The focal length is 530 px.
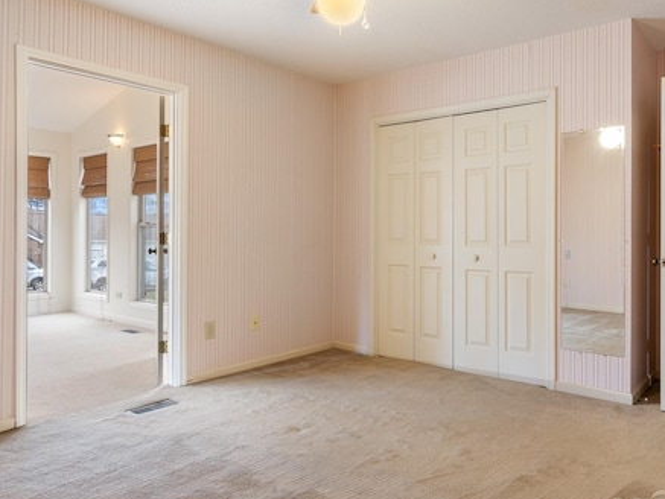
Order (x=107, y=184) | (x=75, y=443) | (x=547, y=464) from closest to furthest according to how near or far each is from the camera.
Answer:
(x=547, y=464)
(x=75, y=443)
(x=107, y=184)

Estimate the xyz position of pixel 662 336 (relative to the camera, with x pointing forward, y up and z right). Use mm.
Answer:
(3000, -524, 1971)

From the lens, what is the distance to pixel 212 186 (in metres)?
4.03

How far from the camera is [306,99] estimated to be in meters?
4.72

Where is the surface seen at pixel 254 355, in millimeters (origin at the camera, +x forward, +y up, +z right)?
(4358, -838, -605)

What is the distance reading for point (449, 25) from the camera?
3.37 metres

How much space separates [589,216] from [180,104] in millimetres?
2952

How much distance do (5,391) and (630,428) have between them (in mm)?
3428

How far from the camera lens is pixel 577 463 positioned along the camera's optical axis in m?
2.44

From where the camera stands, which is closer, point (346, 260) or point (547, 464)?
point (547, 464)

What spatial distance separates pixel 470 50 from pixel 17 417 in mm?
3752

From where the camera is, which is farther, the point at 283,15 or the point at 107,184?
the point at 107,184

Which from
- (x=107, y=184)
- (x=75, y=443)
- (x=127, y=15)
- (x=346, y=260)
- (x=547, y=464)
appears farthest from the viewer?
(x=107, y=184)

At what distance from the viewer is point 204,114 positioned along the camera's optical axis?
13.1 ft

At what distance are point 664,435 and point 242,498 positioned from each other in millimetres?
2181

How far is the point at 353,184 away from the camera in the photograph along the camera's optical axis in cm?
486

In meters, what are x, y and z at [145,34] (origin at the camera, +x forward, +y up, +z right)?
(3.63, 1.44, -1.24)

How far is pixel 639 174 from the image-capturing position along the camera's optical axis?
11.1 ft

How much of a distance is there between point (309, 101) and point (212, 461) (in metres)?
3.17

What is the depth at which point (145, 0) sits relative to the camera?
321 cm

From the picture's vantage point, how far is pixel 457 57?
4.03 meters

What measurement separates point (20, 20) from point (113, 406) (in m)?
2.32

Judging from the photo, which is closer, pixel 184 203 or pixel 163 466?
pixel 163 466
